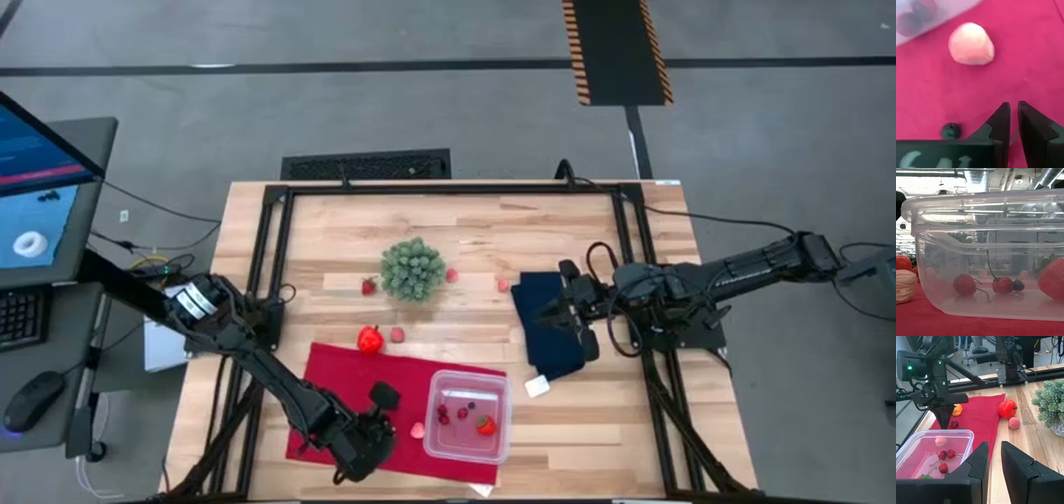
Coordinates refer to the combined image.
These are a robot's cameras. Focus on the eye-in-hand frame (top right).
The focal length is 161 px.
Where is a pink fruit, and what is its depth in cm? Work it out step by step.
Location: (970, 43)
Opposite edges: (948, 43), (992, 43)
Span in pixels = 992 - 948 = 44 px
Physical span ~ 3.2 cm
Distance = focal length * physical span / span in pixels = 161 * 3.2 / 44 = 11.7 cm
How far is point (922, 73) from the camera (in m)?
0.142
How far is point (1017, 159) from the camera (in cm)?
11.6
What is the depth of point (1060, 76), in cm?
11.5
